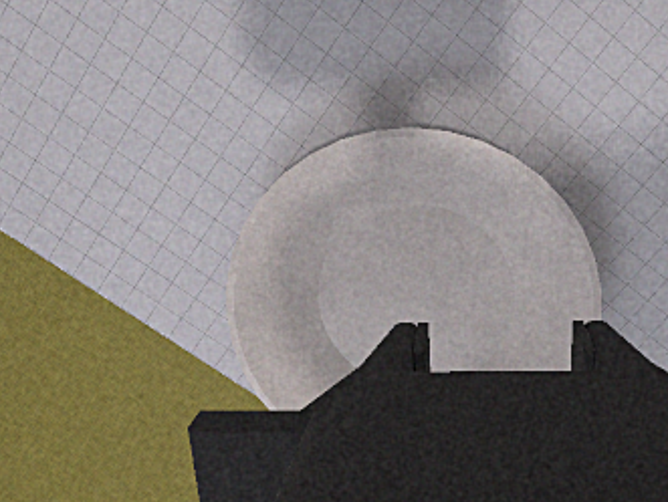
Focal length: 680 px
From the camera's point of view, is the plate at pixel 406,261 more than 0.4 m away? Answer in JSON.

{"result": false}

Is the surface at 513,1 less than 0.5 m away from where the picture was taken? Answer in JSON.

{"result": true}

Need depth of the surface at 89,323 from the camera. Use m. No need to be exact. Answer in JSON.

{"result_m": 1.04}

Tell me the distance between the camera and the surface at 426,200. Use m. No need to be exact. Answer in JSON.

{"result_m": 0.27}

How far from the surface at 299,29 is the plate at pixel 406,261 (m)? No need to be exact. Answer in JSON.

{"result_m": 0.10}

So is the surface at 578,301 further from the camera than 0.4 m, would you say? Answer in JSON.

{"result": false}

